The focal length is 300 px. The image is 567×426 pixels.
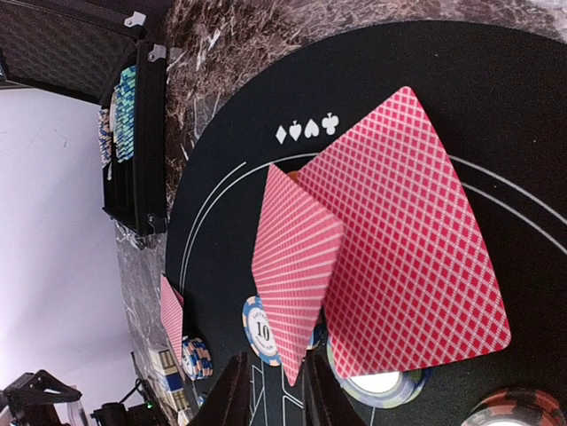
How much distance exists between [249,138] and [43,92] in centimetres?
66.8

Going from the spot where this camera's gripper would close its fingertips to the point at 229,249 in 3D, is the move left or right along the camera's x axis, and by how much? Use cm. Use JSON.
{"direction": "left", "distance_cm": 3.1}

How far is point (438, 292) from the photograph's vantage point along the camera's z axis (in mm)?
76

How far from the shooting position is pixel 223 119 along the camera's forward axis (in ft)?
0.63

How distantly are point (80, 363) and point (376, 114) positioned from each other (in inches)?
34.65

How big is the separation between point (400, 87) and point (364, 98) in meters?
0.02

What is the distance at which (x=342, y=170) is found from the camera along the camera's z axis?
0.11m

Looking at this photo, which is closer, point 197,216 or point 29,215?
point 197,216

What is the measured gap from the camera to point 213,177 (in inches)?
8.19

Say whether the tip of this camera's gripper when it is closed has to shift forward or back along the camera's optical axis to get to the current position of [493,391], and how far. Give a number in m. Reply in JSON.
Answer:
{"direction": "back", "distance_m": 0.022}

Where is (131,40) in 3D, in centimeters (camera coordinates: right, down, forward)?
(-15.5, -18.6, 26.6)

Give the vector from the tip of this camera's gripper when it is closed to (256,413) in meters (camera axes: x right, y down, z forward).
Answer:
(-0.015, 0.100, 0.104)

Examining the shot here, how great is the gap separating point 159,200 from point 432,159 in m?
0.27

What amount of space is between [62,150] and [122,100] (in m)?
0.43

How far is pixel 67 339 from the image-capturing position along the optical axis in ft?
1.99

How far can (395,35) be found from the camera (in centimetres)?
9.2

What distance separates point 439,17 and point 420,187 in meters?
0.06

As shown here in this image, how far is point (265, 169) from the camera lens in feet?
0.53

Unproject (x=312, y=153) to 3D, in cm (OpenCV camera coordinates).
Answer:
(1.6, -2.7, 13.2)

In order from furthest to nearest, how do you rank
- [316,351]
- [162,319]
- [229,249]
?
[162,319] > [229,249] > [316,351]

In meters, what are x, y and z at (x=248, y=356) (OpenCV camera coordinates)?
(-0.019, 0.099, 0.195)

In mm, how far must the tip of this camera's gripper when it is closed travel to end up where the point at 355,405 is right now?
61

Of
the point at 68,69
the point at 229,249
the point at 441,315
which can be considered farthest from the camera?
the point at 68,69

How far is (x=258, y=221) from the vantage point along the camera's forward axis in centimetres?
17.0

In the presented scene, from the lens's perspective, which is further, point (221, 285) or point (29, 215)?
point (29, 215)

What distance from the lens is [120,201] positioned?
431 mm

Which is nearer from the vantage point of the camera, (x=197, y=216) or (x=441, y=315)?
(x=441, y=315)
